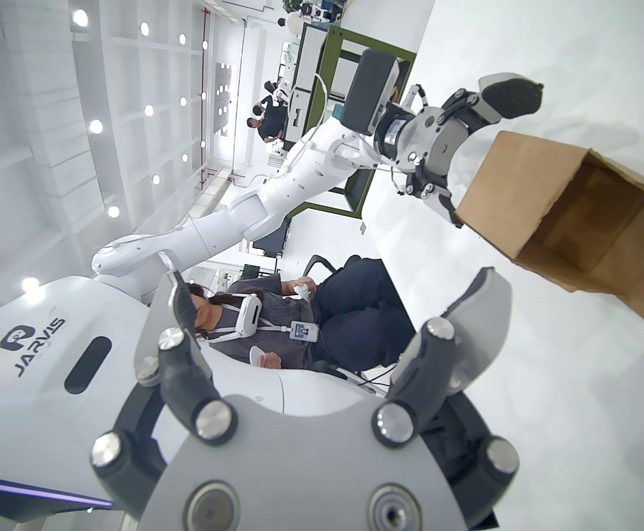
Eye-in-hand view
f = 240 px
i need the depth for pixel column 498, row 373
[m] ~0.242 m.
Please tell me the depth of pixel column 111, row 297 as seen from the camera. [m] ~0.340 m.
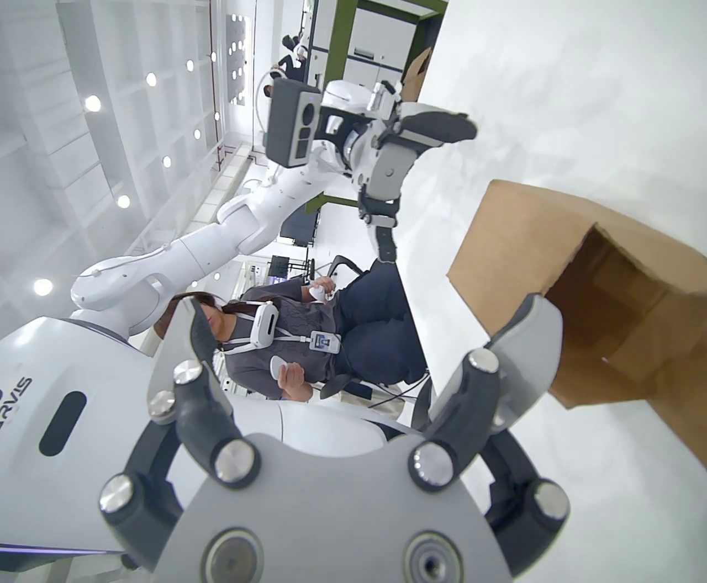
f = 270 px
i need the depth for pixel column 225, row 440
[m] ~0.062 m.
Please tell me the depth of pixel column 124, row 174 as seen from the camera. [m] ~4.318 m.
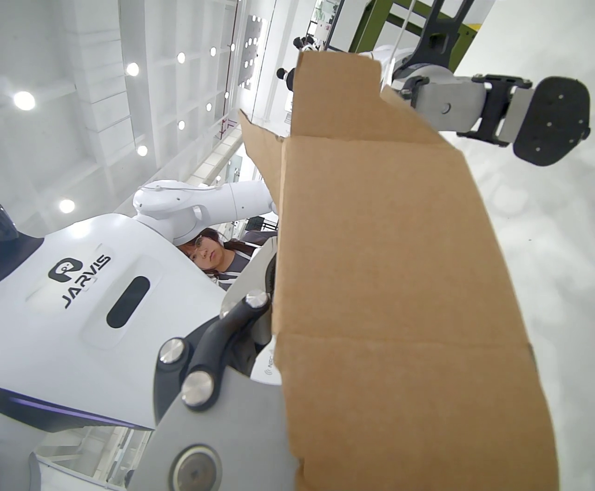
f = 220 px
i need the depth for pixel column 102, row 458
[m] ~3.904 m.
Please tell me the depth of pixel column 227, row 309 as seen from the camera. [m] ~0.085 m.
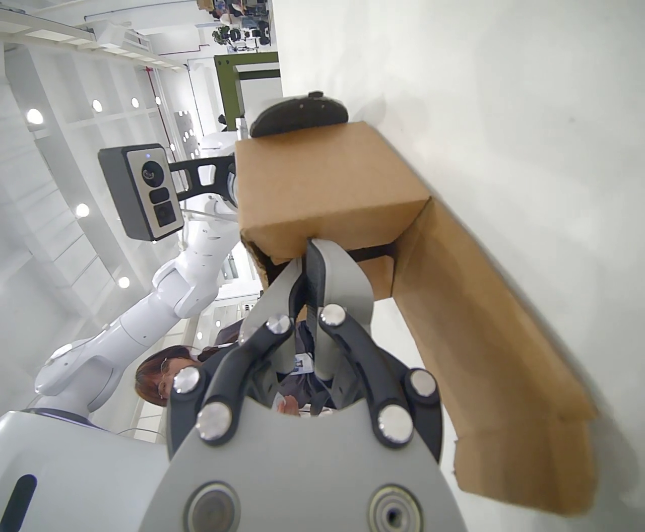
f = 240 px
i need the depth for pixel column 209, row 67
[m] ~5.690 m.
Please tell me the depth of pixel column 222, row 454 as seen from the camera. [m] ~0.051 m.
